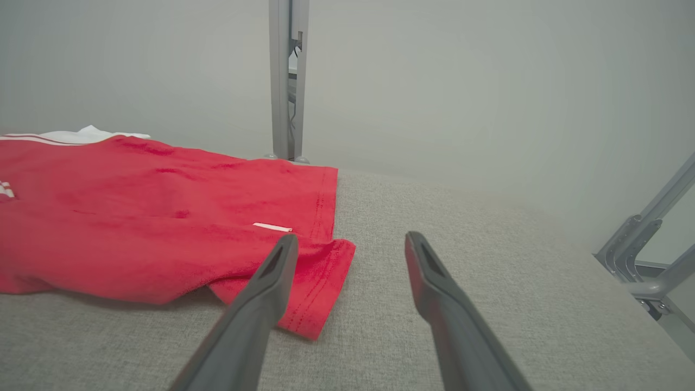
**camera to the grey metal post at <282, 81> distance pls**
About 22.2 in.

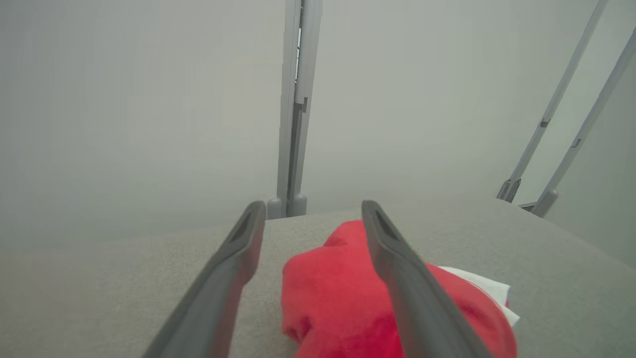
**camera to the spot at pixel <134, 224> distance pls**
About 20.9 in.

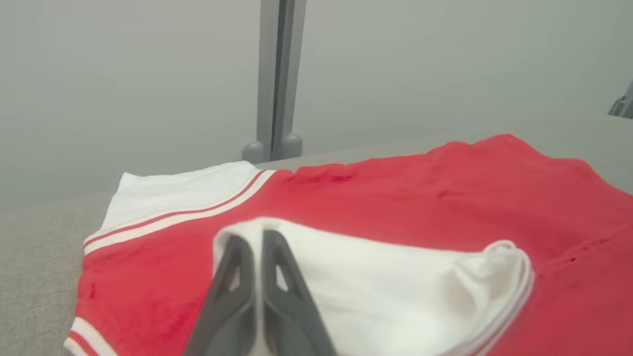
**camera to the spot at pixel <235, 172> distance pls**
About 12.5 in.

